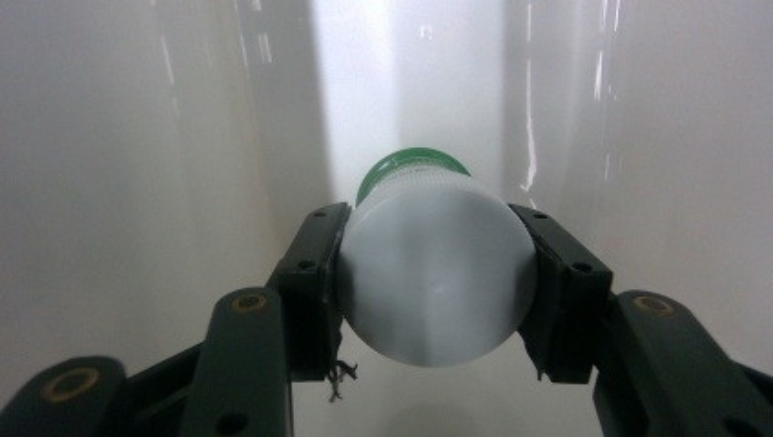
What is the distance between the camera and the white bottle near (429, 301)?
8.2 cm
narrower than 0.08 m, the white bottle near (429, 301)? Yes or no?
yes
